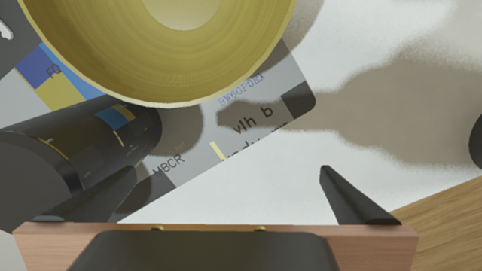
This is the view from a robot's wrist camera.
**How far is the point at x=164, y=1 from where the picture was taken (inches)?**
8

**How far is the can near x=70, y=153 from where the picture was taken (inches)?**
5

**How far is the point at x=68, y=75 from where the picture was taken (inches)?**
9

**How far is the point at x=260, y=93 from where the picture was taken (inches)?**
9

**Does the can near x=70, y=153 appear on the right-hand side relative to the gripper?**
Nope

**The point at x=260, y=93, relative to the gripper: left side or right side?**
right

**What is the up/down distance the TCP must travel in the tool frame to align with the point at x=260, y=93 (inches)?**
up 1

